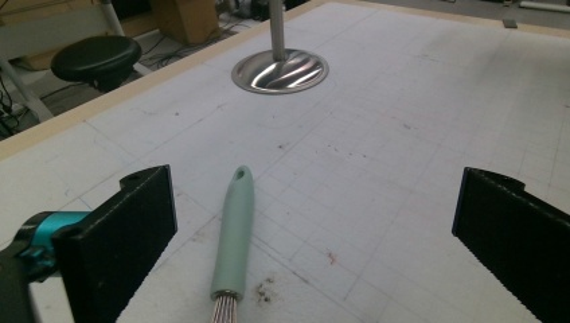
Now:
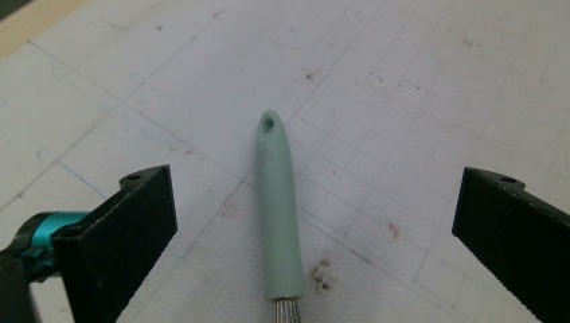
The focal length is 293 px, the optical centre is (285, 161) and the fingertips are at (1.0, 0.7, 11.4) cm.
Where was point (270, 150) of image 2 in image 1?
[237, 189]
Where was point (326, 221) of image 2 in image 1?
[275, 248]
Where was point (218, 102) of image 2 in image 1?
[208, 162]
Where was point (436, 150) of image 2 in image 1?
[374, 199]
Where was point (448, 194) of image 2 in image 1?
[381, 232]
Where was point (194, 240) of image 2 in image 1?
[167, 258]
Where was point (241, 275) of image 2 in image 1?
[198, 285]
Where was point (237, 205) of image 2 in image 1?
[207, 233]
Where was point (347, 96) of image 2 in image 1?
[308, 160]
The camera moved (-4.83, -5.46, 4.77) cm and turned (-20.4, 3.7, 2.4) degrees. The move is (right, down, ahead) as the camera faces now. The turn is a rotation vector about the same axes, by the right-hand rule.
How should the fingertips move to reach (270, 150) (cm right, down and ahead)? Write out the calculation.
Same point in image 1: (237, 189)
Lens distortion: small
Without the rotation = (237, 189) rotated by (20.4, -3.7, -2.4) degrees = (214, 85)
Parallax in y = 85 − 150 = -65 px
Pixels from centre = 85 − 161 = -76 px
Depth = (focal length × move down − pixels from centre × move ahead) / parallax = (293 × (-5.46) − (-76) × 4.77) / (-65) = (-1599.78 − (-362.52)) / (-65) = -1237.26 / (-65) = 19.0 cm
Right of the camera = (x − centre x) × depth / focal length = (270 − 285) × 19.0 / 293 = -1.0 cm
Down from the camera = (y − centre y) × depth / focal length = (150 − 161) × 19.0 / 293 = -0.7 cm
Offset = (right, down, depth) − fingertips = (-1.0, -0.7, 19.0) − (1.0, 0.7, 11.4) = (-2.0, -1.4, 7.6) cm
Between the fingers? no
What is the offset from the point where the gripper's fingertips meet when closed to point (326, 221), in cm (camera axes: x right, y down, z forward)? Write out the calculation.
Same point in image 1: (275, 248)
Lens distortion: small
Without the rotation = (275, 248) rotated by (20.4, -3.7, -2.4) degrees = (258, 142)
Parallax in y = 142 − 221 = -79 px
Pixels from centre = 142 − 161 = -19 px
Depth = (focal length × move down − pixels from centre × move ahead) / parallax = (293 × (-5.46) − (-19) × 4.77) / (-79) = (-1599.78 − (-90.63)) / (-79) = -1509.15 / (-79) = 19.1 cm
Right of the camera = (x − centre x) × depth / focal length = (326 − 285) × 19.1 / 293 = 2.7 cm
Down from the camera = (y − centre y) × depth / focal length = (221 − 161) × 19.1 / 293 = 3.9 cm
Offset = (right, down, depth) − fingertips = (2.7, 3.9, 19.1) − (1.0, 0.7, 11.4) = (1.7, 3.2, 7.7) cm
Between the fingers? no
